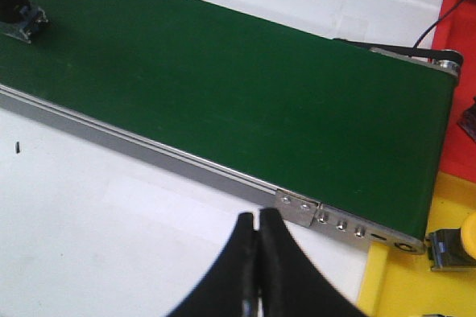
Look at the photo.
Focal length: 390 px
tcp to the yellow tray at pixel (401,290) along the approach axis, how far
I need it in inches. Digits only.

6.4

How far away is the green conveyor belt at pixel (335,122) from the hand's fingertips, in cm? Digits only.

21.7

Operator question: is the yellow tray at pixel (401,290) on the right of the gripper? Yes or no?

Yes.

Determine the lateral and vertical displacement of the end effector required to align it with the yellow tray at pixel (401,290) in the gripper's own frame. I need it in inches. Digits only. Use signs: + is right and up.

(4.7, -6.5)

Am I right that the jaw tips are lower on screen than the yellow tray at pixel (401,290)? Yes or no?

No.

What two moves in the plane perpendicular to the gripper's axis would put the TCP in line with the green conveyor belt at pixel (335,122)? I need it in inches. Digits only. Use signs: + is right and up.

(2.5, -1.3)

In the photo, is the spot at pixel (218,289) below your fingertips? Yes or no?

Yes.

